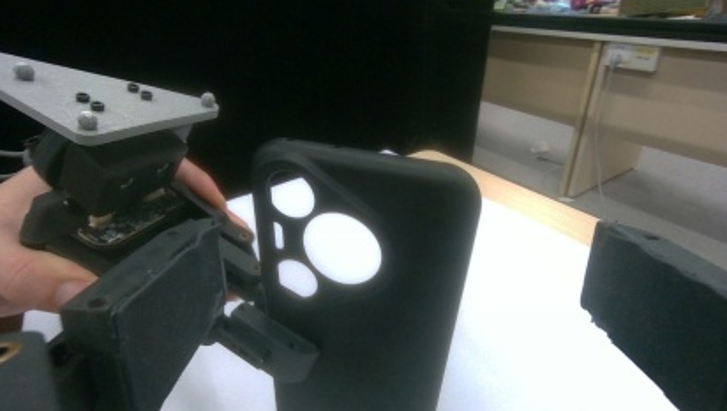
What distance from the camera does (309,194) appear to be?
0.123 meters

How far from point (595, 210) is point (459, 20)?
0.999 metres

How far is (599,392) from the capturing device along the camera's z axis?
26.4 centimetres

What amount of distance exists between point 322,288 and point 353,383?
0.159 ft

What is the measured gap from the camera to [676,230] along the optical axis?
1498mm

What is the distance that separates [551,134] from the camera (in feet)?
7.677

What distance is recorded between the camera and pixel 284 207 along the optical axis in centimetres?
12.8

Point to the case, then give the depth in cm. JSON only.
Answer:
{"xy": [373, 286], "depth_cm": 13.1}

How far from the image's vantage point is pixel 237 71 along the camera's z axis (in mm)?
1078

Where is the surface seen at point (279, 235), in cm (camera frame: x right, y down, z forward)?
(-2.9, 1.1, 13.5)

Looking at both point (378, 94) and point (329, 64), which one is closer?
point (329, 64)

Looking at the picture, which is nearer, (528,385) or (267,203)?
(267,203)

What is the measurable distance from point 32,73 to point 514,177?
2018mm

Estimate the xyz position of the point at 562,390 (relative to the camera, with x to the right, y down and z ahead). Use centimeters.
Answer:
(14.0, 13.1, 26.6)

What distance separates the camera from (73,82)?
0.148 m

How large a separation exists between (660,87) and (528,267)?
1.365m

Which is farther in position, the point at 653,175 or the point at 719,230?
the point at 653,175

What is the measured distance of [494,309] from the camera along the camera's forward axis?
0.336 m
